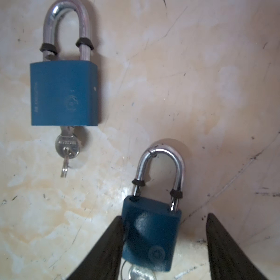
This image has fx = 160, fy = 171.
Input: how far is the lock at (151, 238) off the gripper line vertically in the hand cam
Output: 0.004 m down
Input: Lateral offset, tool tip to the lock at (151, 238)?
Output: 0.006 m to the left
